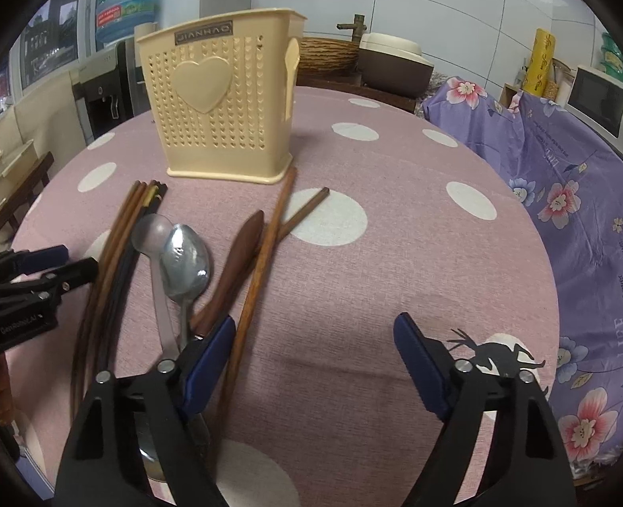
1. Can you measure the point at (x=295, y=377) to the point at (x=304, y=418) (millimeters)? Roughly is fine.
23 mm
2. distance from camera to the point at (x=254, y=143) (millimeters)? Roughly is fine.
188 mm
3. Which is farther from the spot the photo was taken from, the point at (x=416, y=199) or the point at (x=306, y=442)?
the point at (x=416, y=199)
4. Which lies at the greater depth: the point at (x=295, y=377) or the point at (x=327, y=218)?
the point at (x=327, y=218)
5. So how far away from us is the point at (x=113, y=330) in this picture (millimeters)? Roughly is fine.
113 mm
